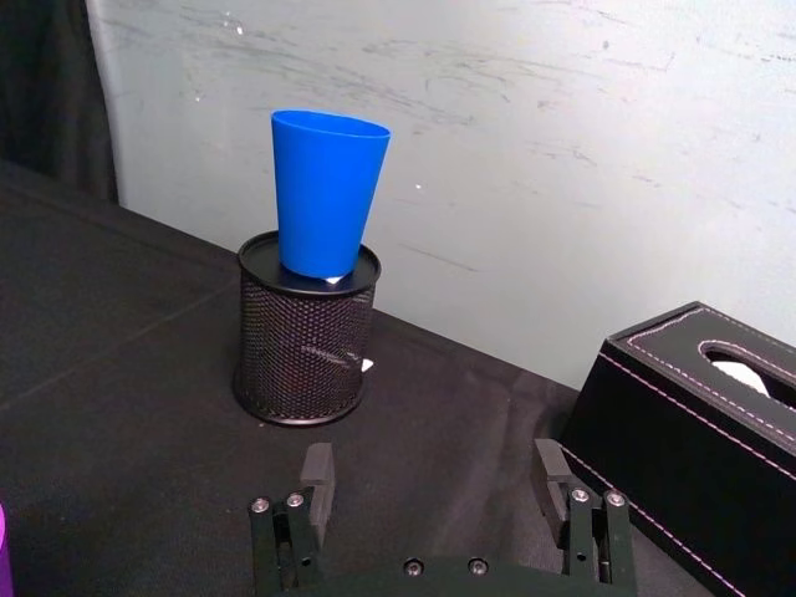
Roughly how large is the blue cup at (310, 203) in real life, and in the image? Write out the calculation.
Real size ≈ 9.2 cm
Edges: (294, 271), (333, 115)
Apparent size = sqrt((333 - 294)^2 + (271 - 115)^2) = 161 px
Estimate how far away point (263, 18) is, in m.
0.677
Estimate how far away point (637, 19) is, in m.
0.488
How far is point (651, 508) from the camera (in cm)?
27.5
